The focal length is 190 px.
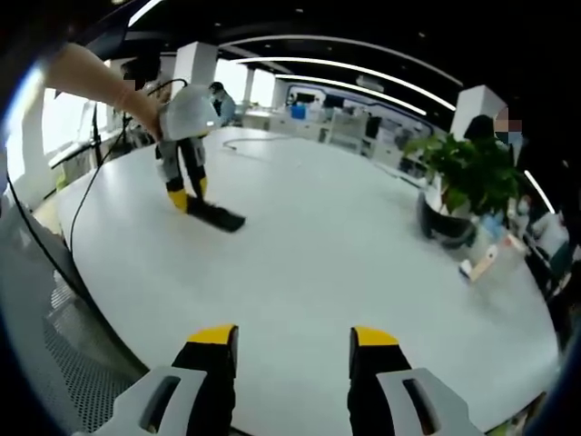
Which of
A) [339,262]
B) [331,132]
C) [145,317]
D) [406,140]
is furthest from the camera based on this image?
[406,140]

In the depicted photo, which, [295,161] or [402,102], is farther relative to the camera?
[402,102]

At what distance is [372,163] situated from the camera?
882 mm

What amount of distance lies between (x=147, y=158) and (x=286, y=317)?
706 millimetres

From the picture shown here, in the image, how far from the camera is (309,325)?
0.608 ft

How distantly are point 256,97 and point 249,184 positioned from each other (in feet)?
17.483

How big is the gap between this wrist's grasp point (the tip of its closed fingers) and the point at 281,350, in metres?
0.066

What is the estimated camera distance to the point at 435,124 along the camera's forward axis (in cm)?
331.6

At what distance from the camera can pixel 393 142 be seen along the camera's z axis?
249.9cm

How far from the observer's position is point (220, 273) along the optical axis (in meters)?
0.218

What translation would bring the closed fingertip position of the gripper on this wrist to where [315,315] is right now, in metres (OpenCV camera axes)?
(0.015, 0.034, 0.068)

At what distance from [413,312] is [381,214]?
26.5 centimetres

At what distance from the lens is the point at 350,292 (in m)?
0.229

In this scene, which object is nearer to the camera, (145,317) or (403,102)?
(145,317)

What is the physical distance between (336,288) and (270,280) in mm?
83

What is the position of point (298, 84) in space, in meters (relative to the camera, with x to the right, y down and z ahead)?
(0.204, -4.220, 4.200)

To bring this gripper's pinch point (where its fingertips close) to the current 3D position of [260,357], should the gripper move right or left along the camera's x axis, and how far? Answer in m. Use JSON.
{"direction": "left", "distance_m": 0.040}

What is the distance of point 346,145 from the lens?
2.241 metres

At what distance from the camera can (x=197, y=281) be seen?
7.95 inches

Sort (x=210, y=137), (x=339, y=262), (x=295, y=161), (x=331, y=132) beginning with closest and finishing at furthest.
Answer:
1. (x=339, y=262)
2. (x=295, y=161)
3. (x=210, y=137)
4. (x=331, y=132)

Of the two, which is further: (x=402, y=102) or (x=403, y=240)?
(x=402, y=102)

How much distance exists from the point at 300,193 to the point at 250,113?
259.8 centimetres

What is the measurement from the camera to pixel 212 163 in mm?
503

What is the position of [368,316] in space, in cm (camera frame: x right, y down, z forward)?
(9.2, 9.9, 20.2)

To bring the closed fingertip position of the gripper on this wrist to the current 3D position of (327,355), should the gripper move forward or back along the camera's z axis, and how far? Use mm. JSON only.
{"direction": "forward", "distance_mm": 32}

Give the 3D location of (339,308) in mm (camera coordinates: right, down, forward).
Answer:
(56, 86, 207)

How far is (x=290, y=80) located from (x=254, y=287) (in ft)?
19.543
